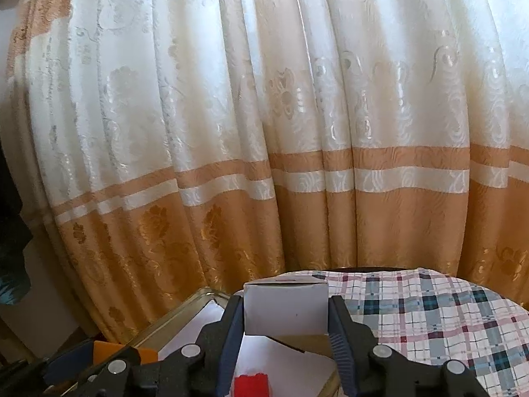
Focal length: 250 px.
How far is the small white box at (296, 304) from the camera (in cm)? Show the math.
True span ≈ 3.8 cm
Endpoints: (244, 306), (327, 304)
Span in pixels = √((327 - 244)² + (306 - 304)²) = 83 px
Distance = focal length · true span / span in pixels = 250 · 3.8 / 83 = 11.4 cm
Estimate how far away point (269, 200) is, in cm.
42.4
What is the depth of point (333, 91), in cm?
31.6
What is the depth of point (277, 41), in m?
0.31
